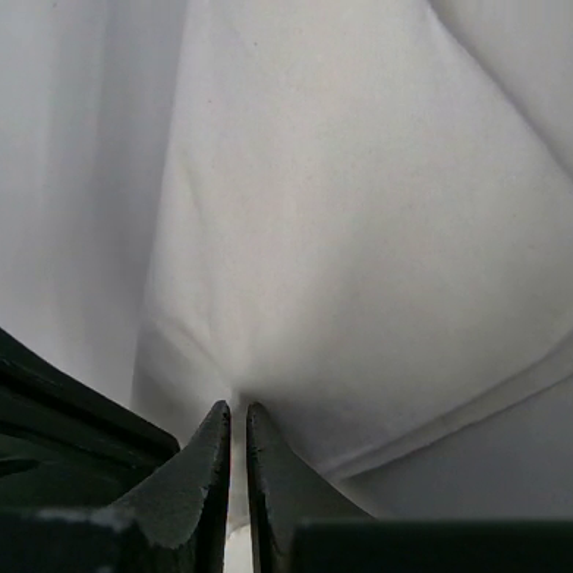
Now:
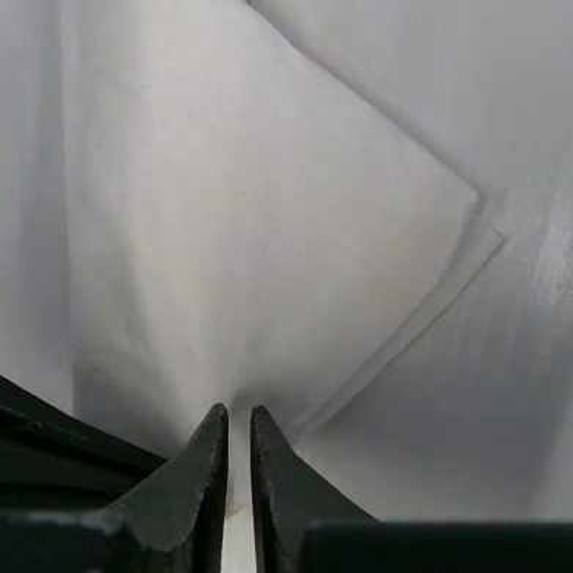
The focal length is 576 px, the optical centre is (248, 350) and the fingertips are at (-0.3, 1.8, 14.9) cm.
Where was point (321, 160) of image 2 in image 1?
[445, 175]
